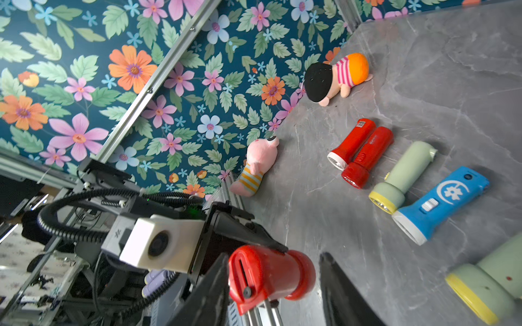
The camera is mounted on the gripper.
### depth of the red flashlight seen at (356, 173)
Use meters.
It's about 0.342 metres away.

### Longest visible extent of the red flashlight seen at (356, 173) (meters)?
Approximately 0.122 metres.

